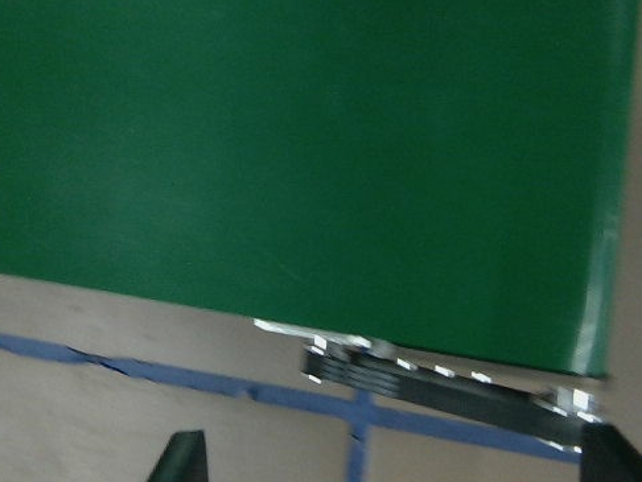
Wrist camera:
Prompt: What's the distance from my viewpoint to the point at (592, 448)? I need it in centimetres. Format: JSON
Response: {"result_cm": 13.7}

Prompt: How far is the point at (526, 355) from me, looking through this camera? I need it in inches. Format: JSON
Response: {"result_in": 9.0}

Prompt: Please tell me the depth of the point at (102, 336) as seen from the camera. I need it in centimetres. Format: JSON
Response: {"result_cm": 34.4}

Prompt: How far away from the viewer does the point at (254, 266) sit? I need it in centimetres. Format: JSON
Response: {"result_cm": 24.4}

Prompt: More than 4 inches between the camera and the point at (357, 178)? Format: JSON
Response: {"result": true}

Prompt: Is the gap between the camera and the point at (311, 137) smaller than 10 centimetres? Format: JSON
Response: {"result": false}

